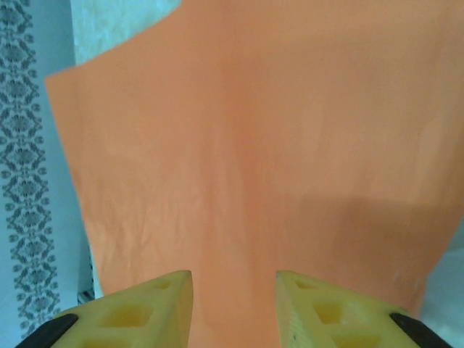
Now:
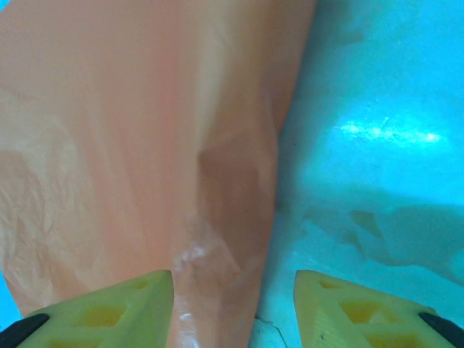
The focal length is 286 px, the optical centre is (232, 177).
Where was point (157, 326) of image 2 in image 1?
on the gripper
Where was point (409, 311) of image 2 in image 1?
on the gripper
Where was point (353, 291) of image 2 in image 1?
on the gripper
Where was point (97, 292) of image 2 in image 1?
on the gripper
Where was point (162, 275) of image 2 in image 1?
on the gripper
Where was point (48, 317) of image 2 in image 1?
on the gripper
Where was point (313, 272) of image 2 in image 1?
on the gripper
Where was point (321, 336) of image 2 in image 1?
on the gripper
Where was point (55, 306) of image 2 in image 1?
on the gripper
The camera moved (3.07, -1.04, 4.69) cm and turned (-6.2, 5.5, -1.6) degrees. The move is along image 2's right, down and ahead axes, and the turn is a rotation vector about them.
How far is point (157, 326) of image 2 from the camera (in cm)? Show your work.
Match in image 1: it moves with the camera, so can't triangulate
Depth ≈ 7.7 cm
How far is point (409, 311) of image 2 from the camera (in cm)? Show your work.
Match in image 1: it moves with the camera, so can't triangulate
Depth ≈ 6.4 cm
